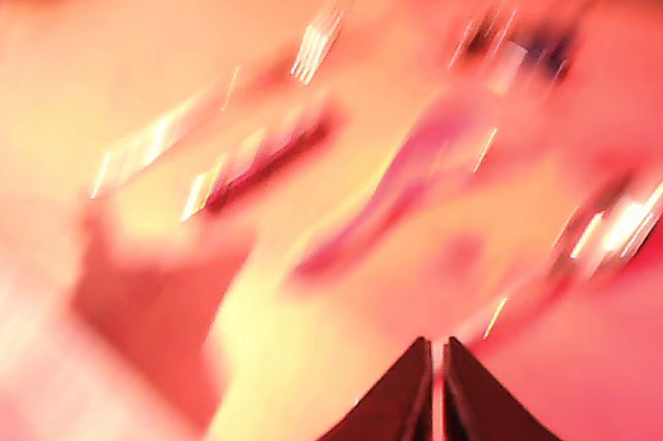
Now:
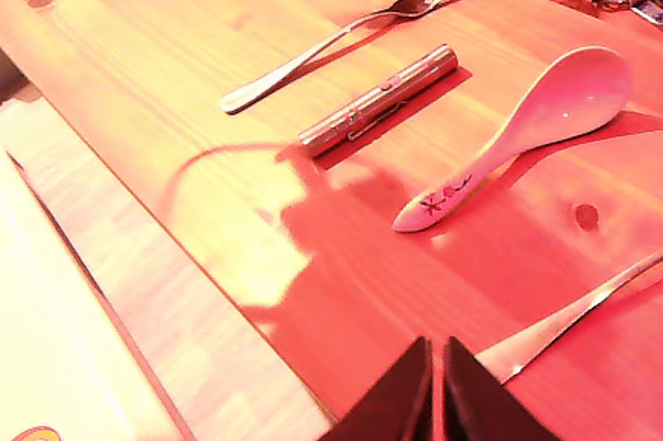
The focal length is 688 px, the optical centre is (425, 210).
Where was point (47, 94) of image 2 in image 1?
out of view
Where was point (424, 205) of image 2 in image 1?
[313, 250]
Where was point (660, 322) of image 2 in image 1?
[540, 344]
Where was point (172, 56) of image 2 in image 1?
[47, 128]
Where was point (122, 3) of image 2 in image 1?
out of view
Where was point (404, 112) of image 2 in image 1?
[288, 167]
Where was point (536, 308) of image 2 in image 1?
hidden
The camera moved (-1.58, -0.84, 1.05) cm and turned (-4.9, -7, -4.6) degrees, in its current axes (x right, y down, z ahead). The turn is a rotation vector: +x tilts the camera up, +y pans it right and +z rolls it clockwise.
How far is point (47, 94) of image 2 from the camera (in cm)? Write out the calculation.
Match in image 1: out of view, so can't triangulate
Depth by eye ≈ 54.1 cm
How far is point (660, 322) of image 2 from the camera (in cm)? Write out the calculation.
Match in image 1: (540, 344)
Lens distortion: small
Without the rotation = (540, 344) rotated by (4.9, 7, 4.6) degrees = (617, 299)
Disparity in x = 617 − 660 = -43 px
Pixels from centre = 617 − 425 = 192 px
Depth = (focal length × move right − pixels from centre × move ahead) / disparity = (688 × (-1.58) − 192 × 1.05) / (-43) = (-1087.04 − 201.6) / (-43) = -1288.64 / (-43) = 30.0 cm
